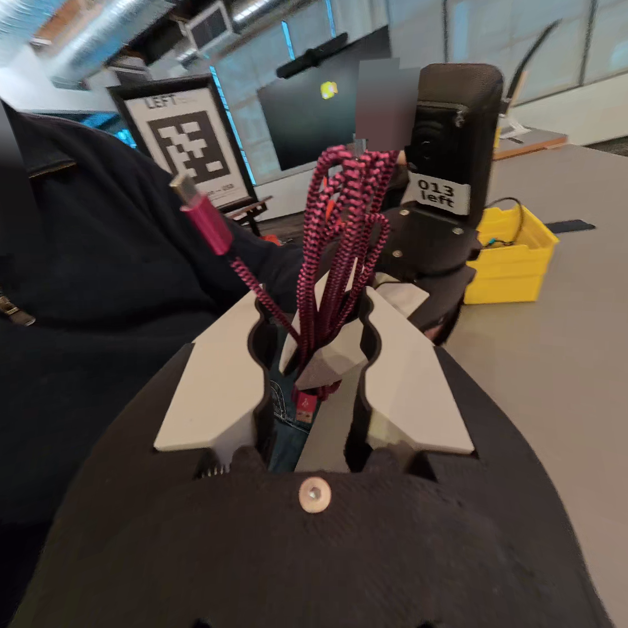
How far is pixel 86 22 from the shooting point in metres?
2.866

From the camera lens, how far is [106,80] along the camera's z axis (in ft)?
12.648

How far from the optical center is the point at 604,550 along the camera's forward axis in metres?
0.186

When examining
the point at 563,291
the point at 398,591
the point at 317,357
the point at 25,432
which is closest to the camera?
the point at 398,591

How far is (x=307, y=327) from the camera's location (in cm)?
13.5

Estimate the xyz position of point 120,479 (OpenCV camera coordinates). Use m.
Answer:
(-0.041, 0.035, 0.055)

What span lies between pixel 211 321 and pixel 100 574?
0.362 meters

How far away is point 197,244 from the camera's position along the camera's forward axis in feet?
1.233

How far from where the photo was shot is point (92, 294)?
0.900 feet

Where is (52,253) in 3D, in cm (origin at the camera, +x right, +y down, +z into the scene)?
(-25.6, -6.0, 25.8)

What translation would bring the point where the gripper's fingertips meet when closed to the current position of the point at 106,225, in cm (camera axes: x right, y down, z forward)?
(-23.8, -8.6, 14.9)

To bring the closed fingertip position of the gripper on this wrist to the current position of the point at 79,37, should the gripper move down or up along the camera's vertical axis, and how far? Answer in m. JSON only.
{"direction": "up", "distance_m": 3.106}

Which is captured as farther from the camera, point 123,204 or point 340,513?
point 123,204

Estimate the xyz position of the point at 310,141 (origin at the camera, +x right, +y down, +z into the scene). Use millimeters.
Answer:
(-45, -2261, 3446)

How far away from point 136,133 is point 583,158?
153.3cm

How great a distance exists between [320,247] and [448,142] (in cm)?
9.0

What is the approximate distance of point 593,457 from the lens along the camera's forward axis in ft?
0.761

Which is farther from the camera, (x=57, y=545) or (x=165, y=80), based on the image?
(x=165, y=80)

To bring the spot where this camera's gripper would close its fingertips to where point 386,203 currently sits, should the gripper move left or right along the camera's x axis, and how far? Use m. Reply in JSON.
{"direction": "right", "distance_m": 0.404}

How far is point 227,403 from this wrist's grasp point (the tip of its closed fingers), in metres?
0.093

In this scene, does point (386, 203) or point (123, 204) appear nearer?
point (123, 204)

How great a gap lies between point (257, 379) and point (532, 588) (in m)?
0.066

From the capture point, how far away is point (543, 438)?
25.5 cm

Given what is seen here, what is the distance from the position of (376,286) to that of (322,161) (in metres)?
0.093

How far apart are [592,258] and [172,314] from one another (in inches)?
27.81

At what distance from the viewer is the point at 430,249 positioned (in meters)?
0.170

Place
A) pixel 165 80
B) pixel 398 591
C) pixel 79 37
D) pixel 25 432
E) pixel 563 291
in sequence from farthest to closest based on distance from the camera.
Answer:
pixel 79 37 > pixel 165 80 > pixel 563 291 > pixel 25 432 > pixel 398 591
